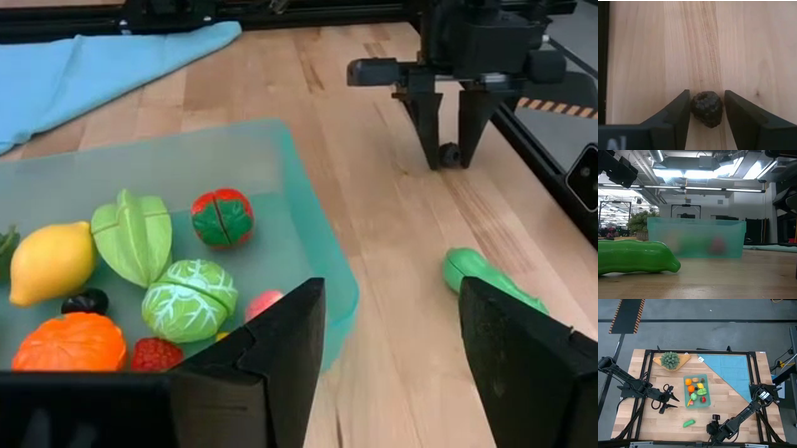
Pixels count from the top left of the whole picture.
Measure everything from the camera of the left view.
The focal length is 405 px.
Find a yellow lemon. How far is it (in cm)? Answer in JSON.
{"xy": [51, 262], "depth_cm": 25.0}
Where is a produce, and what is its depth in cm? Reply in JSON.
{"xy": [190, 299], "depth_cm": 22.7}
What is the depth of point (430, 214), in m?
0.339
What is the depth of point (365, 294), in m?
0.282
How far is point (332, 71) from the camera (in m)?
0.506
